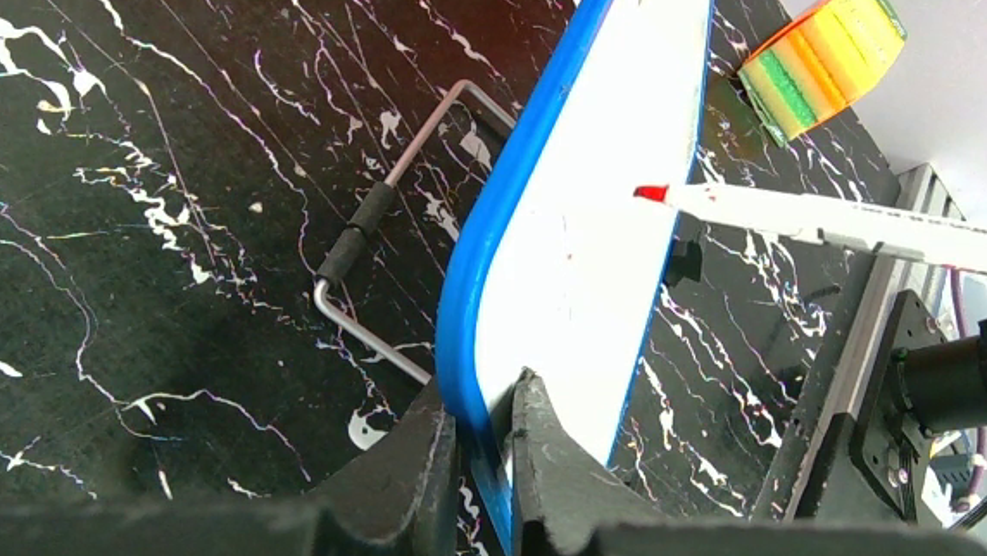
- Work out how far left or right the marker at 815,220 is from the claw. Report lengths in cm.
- Close to 7.0 centimetres to the right.
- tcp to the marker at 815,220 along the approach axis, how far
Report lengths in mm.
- About 22 millimetres along the axis.
